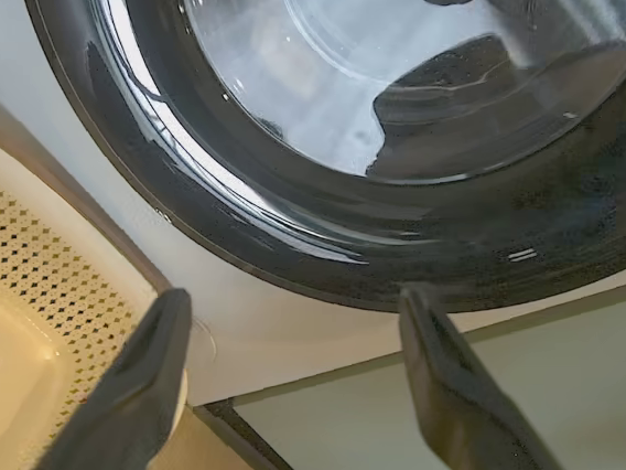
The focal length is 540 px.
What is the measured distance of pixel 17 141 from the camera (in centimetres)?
46.5

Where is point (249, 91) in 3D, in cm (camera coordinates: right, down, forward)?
(-4.9, -10.9, 40.7)

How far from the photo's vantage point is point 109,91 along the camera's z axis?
1.258ft

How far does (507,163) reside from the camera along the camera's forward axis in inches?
14.96

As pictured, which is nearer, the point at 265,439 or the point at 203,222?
the point at 203,222

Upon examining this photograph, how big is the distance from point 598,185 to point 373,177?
0.495ft

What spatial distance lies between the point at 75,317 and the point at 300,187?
293 millimetres

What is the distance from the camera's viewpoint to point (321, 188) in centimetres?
41.3

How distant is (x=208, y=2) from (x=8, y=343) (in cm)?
38.0

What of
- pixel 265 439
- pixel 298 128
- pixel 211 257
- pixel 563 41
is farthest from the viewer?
pixel 265 439

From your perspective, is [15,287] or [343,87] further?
[15,287]

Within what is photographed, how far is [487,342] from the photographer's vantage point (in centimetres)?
48.6

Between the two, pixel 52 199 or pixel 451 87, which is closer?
pixel 451 87

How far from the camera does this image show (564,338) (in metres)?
0.46

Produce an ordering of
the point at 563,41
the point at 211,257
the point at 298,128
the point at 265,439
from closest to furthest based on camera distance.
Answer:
the point at 563,41
the point at 298,128
the point at 211,257
the point at 265,439

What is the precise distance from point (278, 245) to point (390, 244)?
0.09 m

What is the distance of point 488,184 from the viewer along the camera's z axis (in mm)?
377

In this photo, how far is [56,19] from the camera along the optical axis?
353mm

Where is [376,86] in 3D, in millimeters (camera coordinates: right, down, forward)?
(46, -108, 394)

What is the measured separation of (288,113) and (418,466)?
1.456 feet

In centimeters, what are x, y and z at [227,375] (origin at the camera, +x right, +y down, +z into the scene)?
(-9.5, 15.7, 60.0)

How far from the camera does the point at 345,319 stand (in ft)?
1.66

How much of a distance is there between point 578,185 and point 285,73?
0.719 ft
